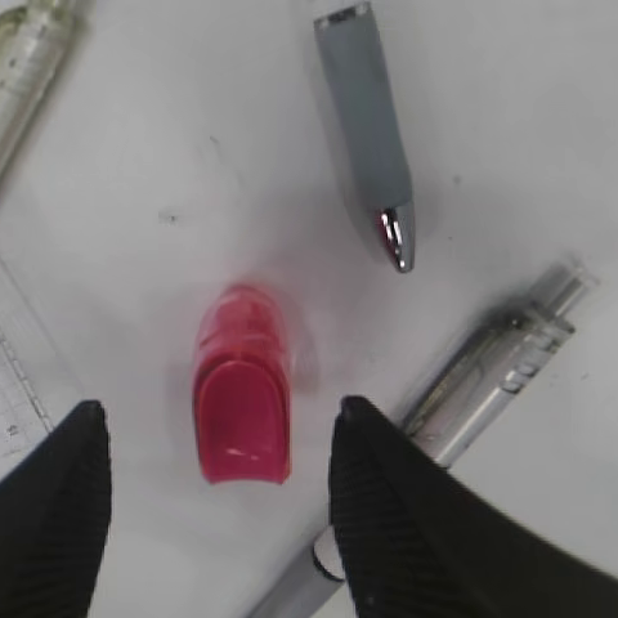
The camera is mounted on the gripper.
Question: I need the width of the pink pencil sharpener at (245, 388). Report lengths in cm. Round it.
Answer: About 2 cm

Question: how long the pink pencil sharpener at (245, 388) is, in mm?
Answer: About 44 mm

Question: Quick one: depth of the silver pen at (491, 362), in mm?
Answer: About 144 mm

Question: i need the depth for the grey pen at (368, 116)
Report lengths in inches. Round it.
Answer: About 5 in

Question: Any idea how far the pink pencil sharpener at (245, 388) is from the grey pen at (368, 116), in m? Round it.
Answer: About 0.06 m

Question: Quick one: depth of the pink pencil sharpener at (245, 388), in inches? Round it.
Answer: About 5 in

